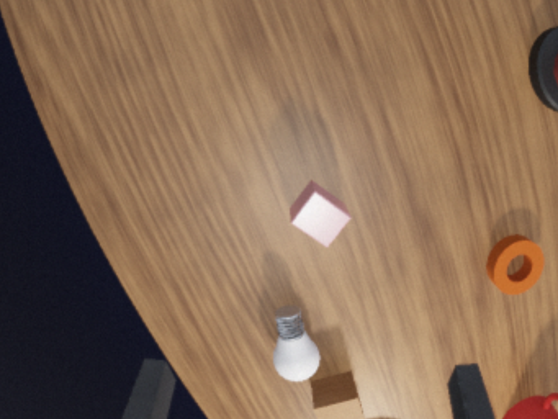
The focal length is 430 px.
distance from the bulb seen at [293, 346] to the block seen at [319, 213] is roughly 13.4 cm
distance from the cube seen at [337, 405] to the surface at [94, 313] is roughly 69.7 cm
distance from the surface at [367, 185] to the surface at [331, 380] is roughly 21.6 cm
